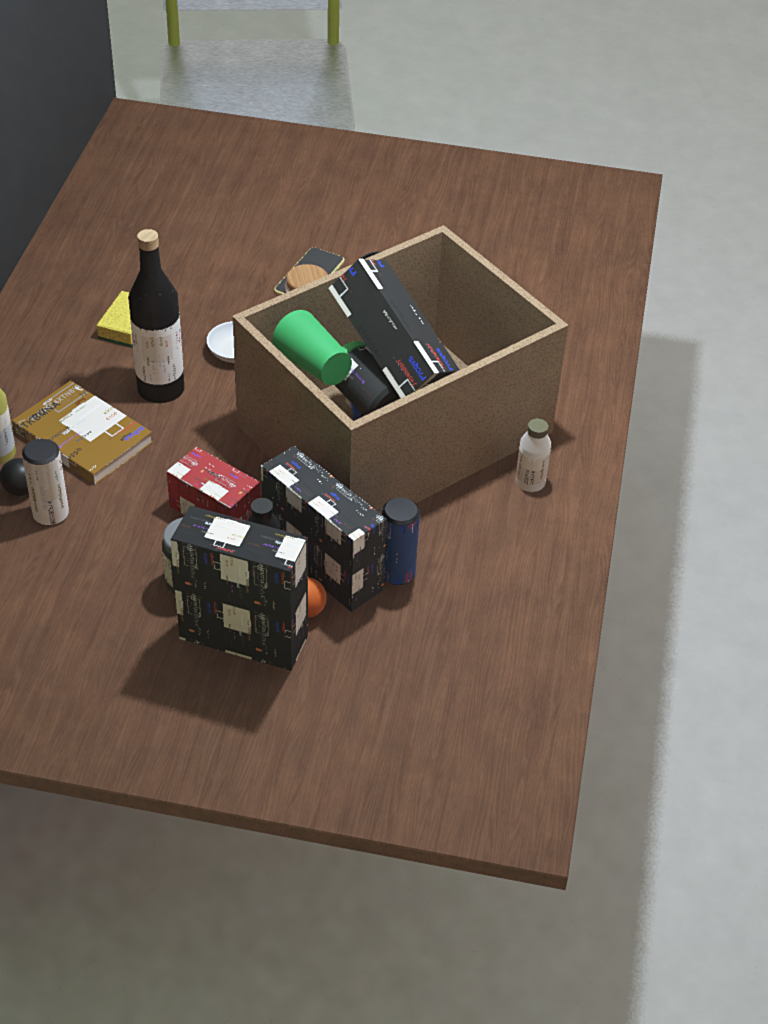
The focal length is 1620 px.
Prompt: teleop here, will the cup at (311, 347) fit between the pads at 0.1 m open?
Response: Yes.

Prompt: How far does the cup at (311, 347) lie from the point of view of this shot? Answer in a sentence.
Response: That's 2.36 m.

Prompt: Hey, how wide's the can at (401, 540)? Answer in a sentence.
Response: My estimate is 0.04 m.

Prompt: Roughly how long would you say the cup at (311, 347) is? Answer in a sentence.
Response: I'd guess 0.13 m.

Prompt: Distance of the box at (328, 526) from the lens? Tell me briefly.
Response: About 2.22 m from the camera.

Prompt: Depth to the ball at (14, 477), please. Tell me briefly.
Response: Around 2.39 m.

